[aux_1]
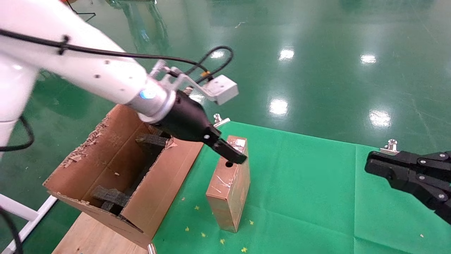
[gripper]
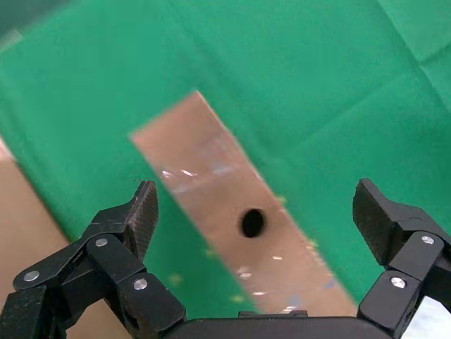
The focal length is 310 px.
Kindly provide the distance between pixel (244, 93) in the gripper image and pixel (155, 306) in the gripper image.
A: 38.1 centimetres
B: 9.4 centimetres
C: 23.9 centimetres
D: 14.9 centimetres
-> A: 38.1 centimetres
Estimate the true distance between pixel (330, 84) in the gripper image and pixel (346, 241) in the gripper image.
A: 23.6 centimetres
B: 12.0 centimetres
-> A: 23.6 centimetres
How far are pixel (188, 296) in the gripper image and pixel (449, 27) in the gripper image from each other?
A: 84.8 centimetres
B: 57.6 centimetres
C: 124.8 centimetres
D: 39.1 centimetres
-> B: 57.6 centimetres
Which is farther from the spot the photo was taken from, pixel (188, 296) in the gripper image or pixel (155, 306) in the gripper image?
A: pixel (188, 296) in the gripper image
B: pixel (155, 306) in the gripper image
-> A: pixel (188, 296) in the gripper image
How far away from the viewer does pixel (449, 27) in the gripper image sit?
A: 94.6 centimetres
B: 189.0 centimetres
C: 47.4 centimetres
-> C: 47.4 centimetres
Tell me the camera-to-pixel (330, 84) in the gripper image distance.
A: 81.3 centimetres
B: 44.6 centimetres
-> B: 44.6 centimetres
